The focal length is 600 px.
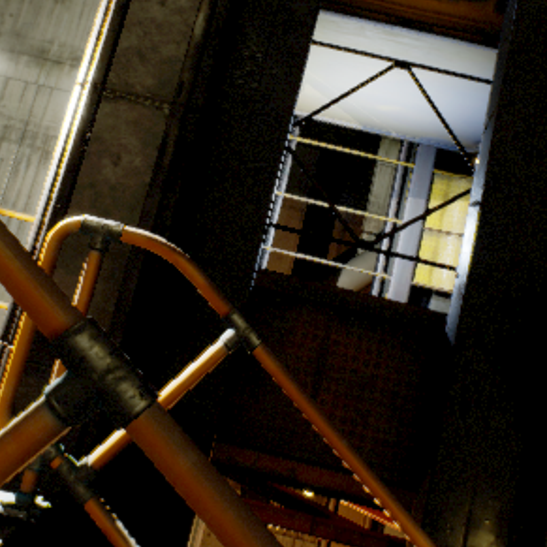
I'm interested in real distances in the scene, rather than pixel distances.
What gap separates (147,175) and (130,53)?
741 millimetres

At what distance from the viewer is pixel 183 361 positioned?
3.67 meters

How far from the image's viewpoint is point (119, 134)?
11.1ft

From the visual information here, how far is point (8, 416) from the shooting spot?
2922 mm

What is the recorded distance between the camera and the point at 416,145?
7.33 metres

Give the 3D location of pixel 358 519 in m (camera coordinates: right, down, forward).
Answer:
(0.95, 2.67, 7.31)

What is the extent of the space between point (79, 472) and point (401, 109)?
465 cm

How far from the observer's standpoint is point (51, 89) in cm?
1003

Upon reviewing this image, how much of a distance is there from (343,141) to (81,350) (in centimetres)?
927

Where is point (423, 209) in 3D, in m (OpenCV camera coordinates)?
(1.76, -0.81, 7.01)

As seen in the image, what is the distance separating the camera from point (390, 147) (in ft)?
32.8

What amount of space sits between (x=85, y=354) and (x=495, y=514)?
10.4 ft

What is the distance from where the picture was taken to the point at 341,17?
4281 millimetres

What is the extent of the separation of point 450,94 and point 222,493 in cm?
493

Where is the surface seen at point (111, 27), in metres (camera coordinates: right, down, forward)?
(-0.94, -1.45, 3.31)

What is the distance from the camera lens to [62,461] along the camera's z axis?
2.92 meters

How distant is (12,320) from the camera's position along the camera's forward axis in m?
3.38
